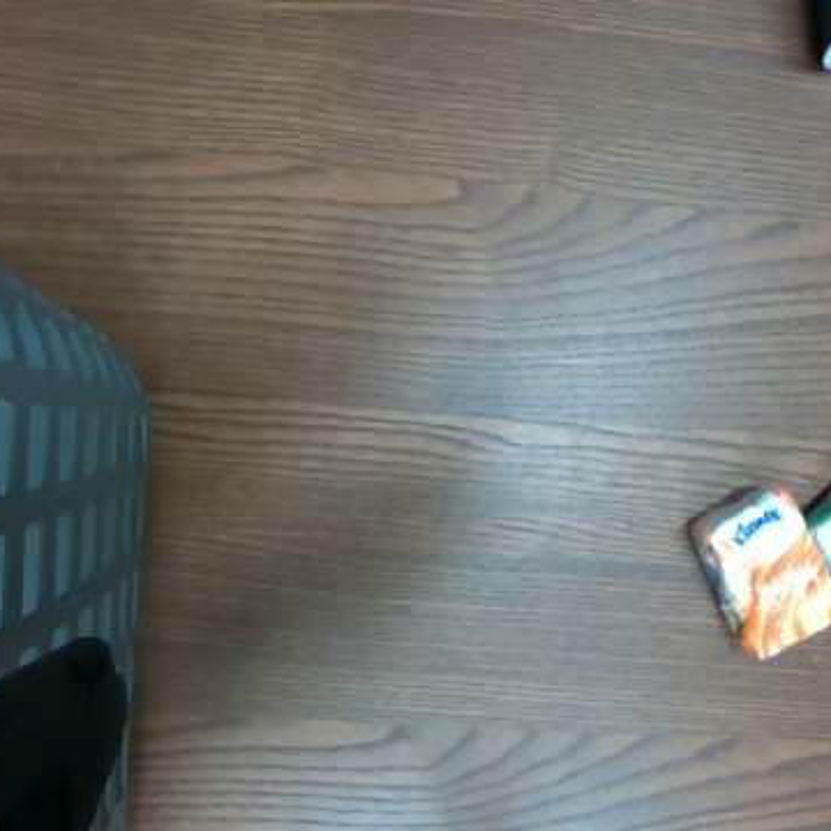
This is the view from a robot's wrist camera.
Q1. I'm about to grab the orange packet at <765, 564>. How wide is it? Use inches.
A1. About 2.2 in.

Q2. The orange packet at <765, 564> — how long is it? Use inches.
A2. About 3.1 in.

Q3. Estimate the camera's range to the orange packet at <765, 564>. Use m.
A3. About 0.375 m.

